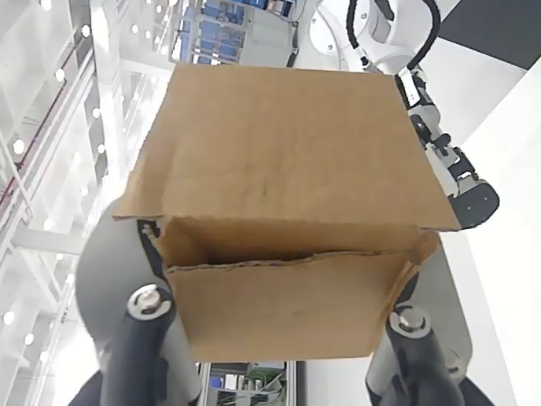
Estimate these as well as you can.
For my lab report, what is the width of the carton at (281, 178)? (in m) 0.084
